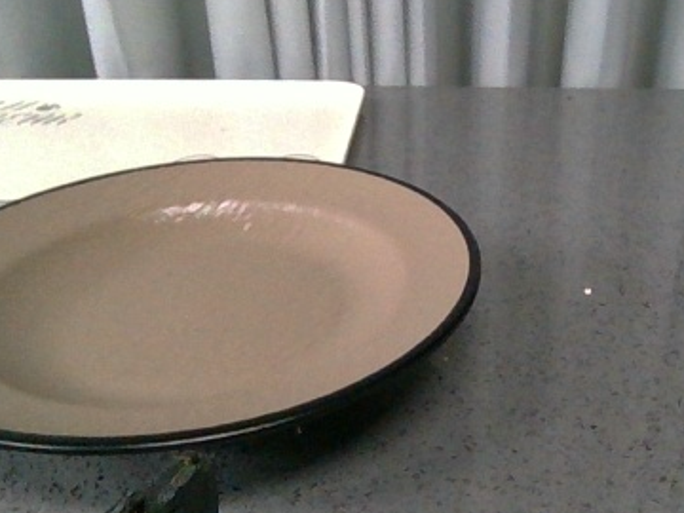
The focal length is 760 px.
The side-to-side move that centers the gripper on the beige plate @ <160, 299> is 13.1 centimetres to the left.
The axial distance from the jaws to the beige plate @ <160, 299> is 20.5 centimetres.
